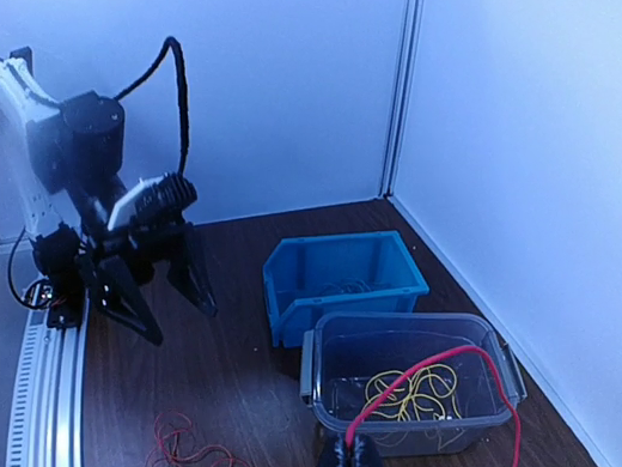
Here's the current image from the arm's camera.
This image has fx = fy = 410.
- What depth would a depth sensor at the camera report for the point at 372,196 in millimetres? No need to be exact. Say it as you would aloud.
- One thousand sixty-six millimetres.
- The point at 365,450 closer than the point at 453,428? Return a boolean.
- True
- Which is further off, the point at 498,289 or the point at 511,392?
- The point at 498,289.
